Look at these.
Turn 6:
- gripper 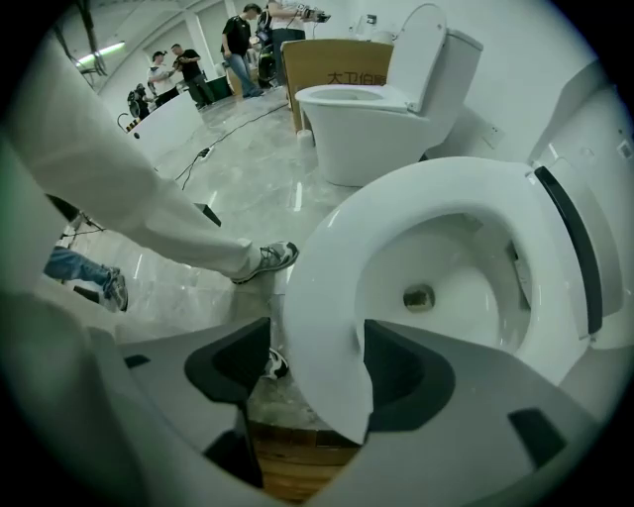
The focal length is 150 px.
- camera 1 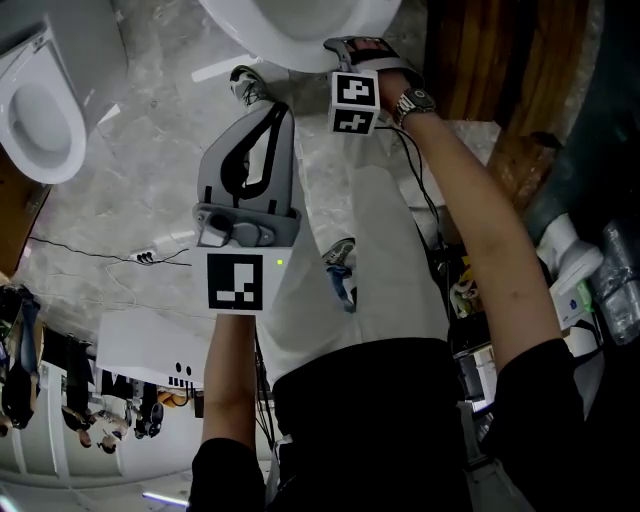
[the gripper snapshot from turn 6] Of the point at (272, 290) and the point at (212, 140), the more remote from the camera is the point at (212, 140).
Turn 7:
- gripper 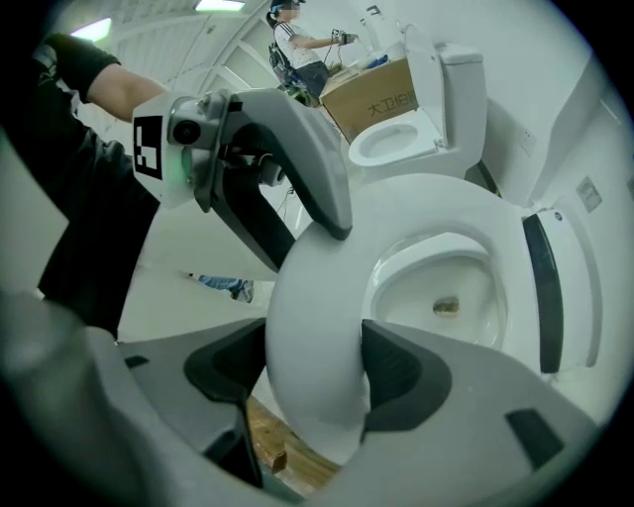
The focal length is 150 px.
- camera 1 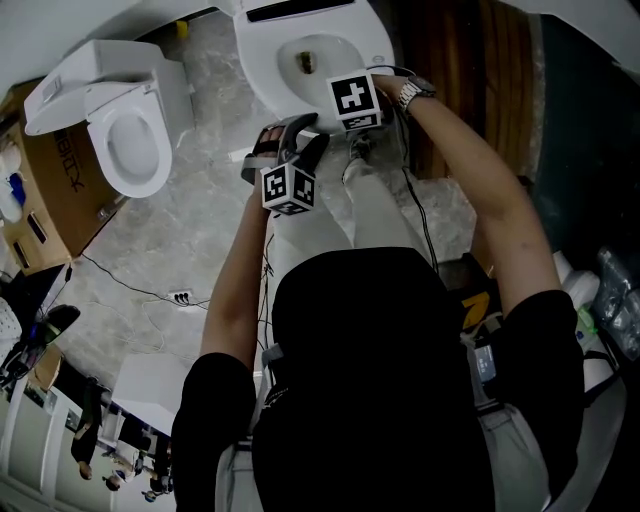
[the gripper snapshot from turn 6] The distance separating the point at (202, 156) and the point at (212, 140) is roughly 0.311 m.
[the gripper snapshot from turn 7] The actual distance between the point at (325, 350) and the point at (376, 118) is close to 1.160 m.
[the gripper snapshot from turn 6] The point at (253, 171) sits 0.843 m from the camera.
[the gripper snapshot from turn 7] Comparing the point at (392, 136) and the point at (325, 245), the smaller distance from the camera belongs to the point at (325, 245).
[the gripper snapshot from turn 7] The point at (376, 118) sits 0.728 m from the camera.
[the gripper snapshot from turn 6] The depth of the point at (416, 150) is 0.448 m.
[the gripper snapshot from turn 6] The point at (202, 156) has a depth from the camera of 1.036 m.
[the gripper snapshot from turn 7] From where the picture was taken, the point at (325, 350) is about 0.067 m away.
